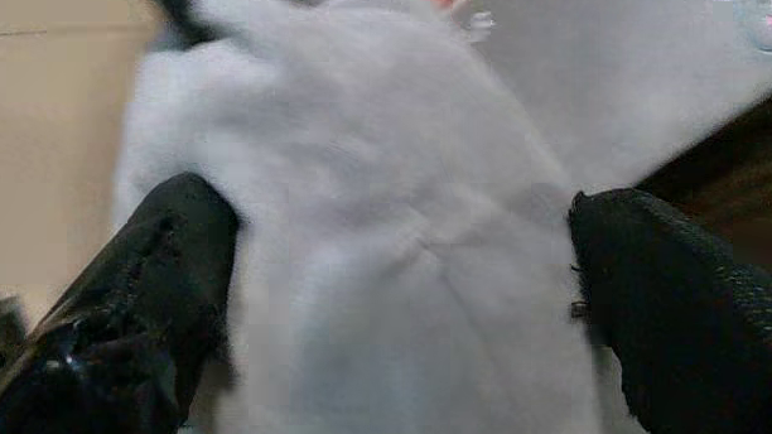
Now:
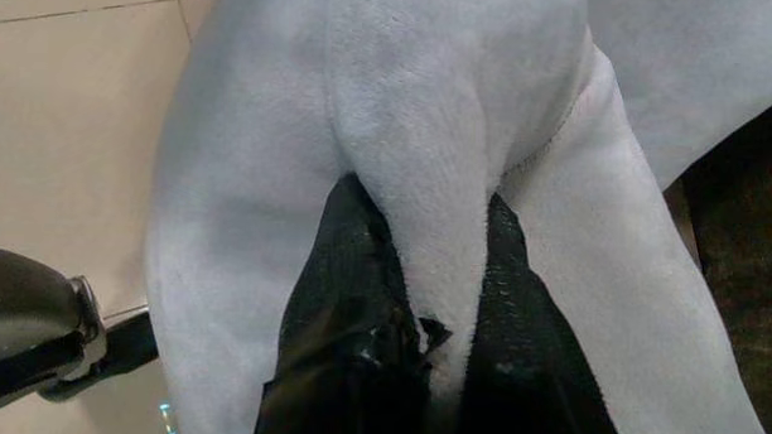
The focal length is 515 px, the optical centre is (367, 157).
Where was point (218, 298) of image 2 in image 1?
hidden
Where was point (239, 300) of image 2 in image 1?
hidden
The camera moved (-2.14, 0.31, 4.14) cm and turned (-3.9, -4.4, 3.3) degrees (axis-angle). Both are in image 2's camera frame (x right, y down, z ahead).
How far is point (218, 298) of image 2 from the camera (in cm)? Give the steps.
In image 1: hidden, so can't triangulate
Depth by eye ≈ 10.6 cm
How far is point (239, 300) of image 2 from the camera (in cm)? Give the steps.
In image 1: hidden, so can't triangulate
Depth by eye ≈ 10.4 cm
